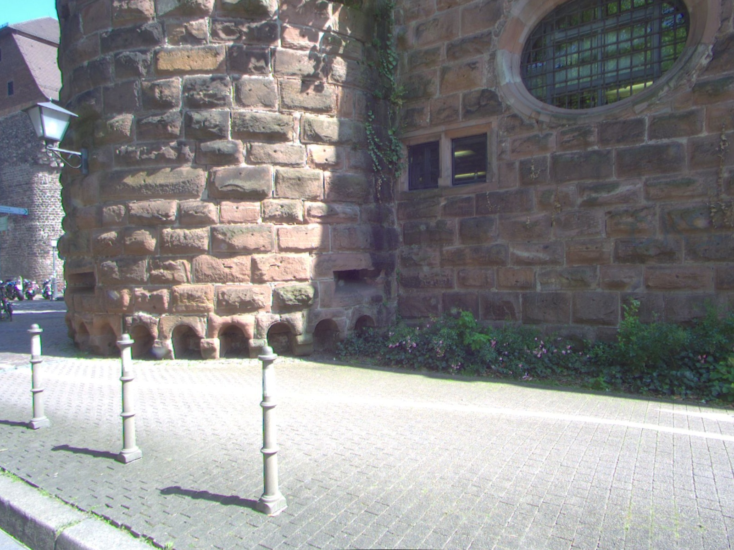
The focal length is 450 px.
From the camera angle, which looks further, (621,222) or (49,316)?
(49,316)

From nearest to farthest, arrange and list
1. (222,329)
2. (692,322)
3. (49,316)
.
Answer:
1. (692,322)
2. (222,329)
3. (49,316)

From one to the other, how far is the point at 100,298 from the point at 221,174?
2802 millimetres

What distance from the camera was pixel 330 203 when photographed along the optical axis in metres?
7.34

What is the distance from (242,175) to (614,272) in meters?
5.56

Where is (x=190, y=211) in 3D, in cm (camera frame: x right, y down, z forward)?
(-259, -90, 679)

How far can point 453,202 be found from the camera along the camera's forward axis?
24.6 feet

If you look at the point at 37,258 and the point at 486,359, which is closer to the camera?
the point at 486,359

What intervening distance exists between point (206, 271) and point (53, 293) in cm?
2403

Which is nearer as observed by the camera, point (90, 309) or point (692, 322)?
point (692, 322)

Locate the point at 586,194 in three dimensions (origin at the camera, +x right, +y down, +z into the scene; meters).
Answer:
(3.17, -1.12, 6.38)

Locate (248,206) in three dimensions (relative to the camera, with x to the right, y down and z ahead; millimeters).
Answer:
(-1774, -991, 6896)

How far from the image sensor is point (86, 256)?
25.1ft

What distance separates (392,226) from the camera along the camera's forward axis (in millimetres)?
8008

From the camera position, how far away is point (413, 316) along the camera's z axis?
26.1 feet

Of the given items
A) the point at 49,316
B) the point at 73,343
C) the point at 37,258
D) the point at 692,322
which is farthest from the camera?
the point at 37,258

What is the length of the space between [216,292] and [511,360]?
4.38m

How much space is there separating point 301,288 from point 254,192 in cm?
156

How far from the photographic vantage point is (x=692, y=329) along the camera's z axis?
5687mm

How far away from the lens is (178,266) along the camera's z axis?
685 cm

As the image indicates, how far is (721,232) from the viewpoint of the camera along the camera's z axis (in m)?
5.53

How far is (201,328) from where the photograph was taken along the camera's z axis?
688cm

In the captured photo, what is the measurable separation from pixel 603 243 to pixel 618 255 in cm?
25
